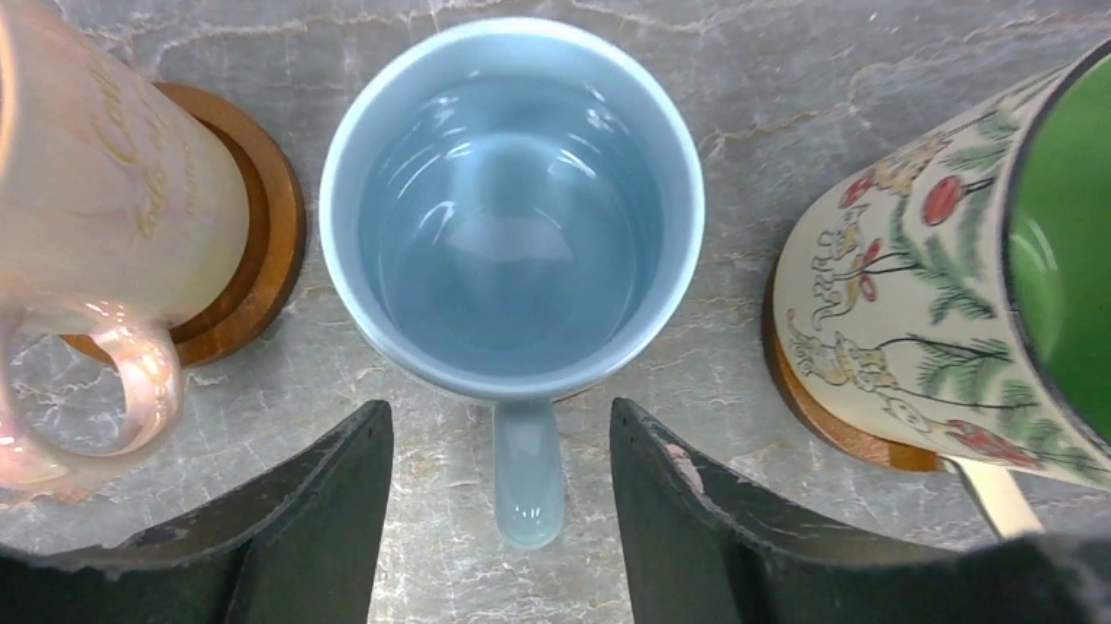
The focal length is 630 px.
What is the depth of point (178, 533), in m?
0.075
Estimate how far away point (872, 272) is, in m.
0.162
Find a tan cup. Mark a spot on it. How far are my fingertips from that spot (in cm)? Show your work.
Where the fingertips would meet: at (498, 415), depth ≈ 14.9 cm
Tan cup: at (84, 243), depth ≈ 14.8 cm
Forward = object depth - fingertip depth = 14.8 - 14.9 = -0.1 cm
Right of the fingertips ≈ -9.9 cm
Down from the fingertips ≈ -4.1 cm
Distance = √(forward² + right² + down²) = √((-0.1)² + (-9.9)² + (-4.1)²) = 10.7 cm
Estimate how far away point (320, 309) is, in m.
0.243
